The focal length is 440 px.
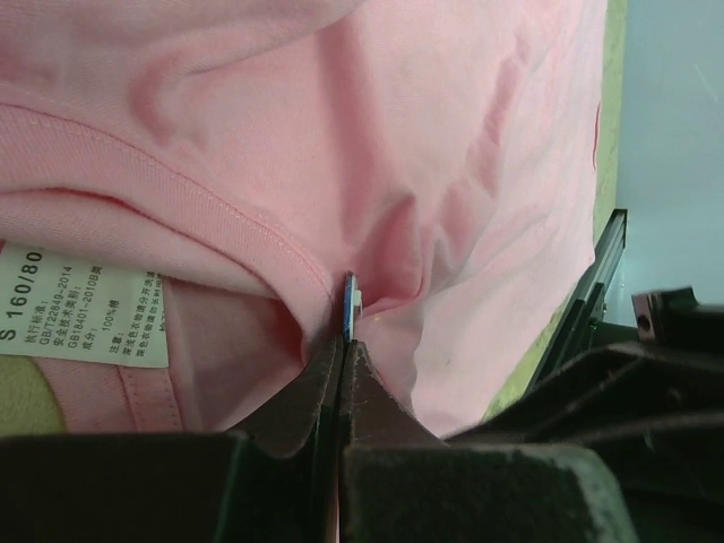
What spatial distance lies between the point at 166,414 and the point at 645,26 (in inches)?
28.89

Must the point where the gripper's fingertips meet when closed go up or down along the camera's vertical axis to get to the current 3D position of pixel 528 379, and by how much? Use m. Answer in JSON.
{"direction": "down", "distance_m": 0.076}

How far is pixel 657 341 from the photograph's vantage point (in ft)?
0.47

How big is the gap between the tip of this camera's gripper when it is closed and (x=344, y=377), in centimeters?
4.1

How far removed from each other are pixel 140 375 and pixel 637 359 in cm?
14.2

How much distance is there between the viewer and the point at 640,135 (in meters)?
0.66

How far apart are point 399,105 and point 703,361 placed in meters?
0.14

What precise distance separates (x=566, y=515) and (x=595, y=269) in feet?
2.13

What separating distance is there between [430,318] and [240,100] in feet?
0.47

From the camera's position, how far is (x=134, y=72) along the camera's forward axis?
0.10 m

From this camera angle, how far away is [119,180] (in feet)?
0.32

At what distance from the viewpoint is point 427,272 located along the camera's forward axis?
18.8 cm

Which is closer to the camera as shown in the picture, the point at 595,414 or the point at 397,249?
the point at 595,414

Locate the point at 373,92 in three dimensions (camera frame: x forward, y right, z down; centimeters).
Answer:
(16.5, 0.2, -6.9)

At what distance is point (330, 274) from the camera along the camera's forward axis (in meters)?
0.16

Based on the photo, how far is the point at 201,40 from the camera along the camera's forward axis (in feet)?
0.36

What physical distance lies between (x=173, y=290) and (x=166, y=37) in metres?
0.06

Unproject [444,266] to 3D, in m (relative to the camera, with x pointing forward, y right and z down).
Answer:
(0.215, 0.036, -0.004)

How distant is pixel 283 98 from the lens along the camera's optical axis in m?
0.14

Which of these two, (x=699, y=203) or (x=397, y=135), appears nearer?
(x=397, y=135)

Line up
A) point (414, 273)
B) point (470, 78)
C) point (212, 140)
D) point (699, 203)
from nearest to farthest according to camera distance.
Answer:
point (212, 140), point (414, 273), point (470, 78), point (699, 203)

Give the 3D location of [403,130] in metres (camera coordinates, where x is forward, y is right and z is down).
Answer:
(0.191, 0.015, -0.063)

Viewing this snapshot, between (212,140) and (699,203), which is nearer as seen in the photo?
(212,140)

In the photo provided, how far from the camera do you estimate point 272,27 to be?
4.88 inches

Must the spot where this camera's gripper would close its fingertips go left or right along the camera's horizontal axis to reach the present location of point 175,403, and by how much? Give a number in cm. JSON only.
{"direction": "left", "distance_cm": 4.6}

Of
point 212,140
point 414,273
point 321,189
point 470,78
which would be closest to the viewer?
point 212,140

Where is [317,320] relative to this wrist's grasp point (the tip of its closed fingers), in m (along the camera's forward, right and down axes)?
(0.002, -0.009, -0.009)
